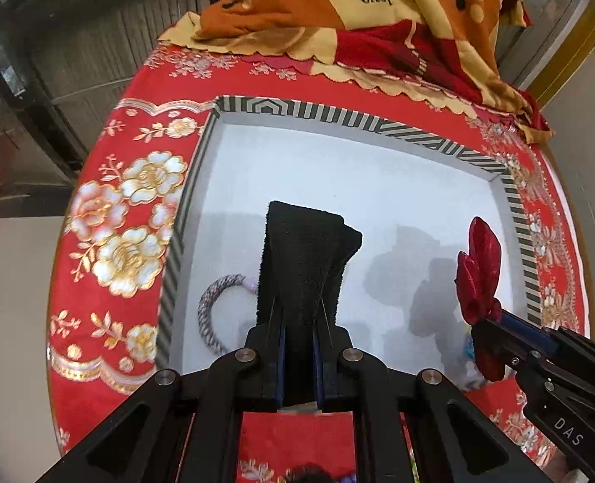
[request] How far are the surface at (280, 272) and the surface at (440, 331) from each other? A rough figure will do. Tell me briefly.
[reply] The surface at (280, 272) and the surface at (440, 331) sit about 0.16m from each other.
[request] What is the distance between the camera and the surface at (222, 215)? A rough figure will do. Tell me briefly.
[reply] The estimated depth of the surface at (222, 215) from the camera is 0.19m.
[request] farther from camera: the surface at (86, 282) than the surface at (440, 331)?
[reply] No
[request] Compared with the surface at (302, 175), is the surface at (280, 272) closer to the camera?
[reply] Yes
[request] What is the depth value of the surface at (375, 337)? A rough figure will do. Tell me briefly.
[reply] Seen from the camera, the surface at (375, 337) lies at a depth of 0.18m.
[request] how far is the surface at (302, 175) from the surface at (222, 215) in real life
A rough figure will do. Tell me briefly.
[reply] The actual distance between the surface at (222, 215) and the surface at (302, 175) is close to 0.07m.
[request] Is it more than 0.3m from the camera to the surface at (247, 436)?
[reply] No
